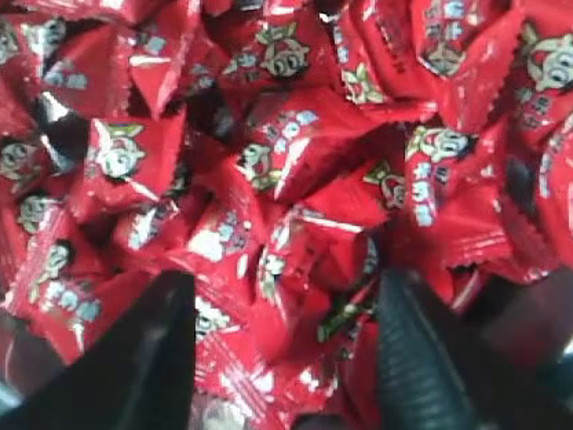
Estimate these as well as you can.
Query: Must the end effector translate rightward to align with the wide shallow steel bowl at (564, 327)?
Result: yes
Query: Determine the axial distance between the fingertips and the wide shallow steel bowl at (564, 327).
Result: roughly 0.006 meters
